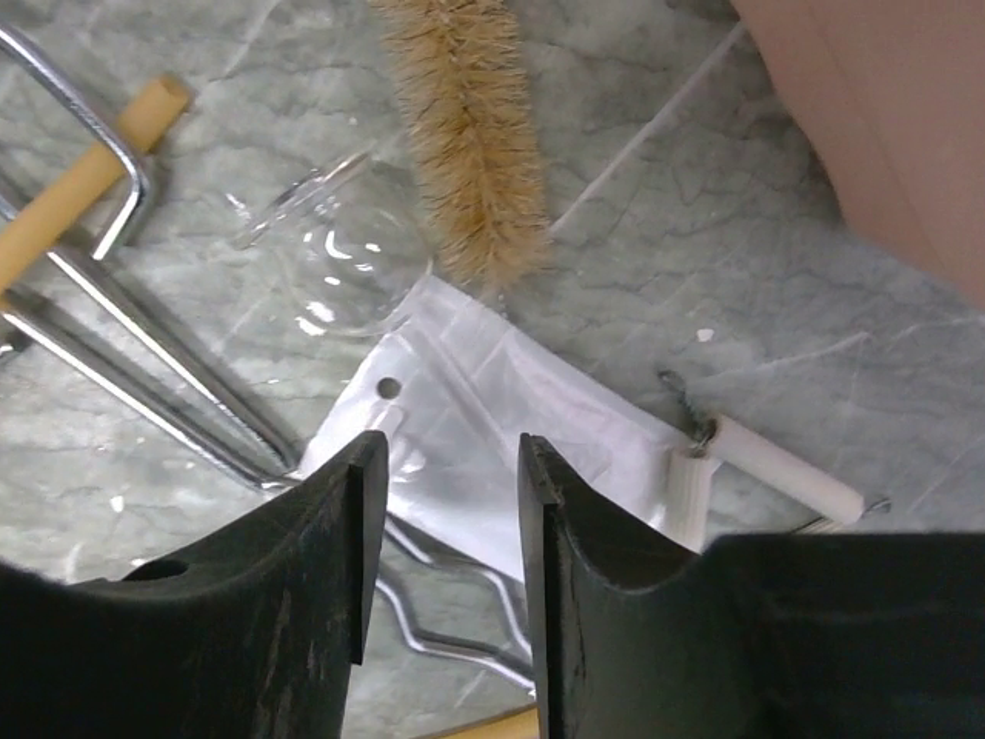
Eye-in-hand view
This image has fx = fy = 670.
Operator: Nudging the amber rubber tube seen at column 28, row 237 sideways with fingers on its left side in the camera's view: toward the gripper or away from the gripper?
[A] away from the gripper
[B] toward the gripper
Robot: B
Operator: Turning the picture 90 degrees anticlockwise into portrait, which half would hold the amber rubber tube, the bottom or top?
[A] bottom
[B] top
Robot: A
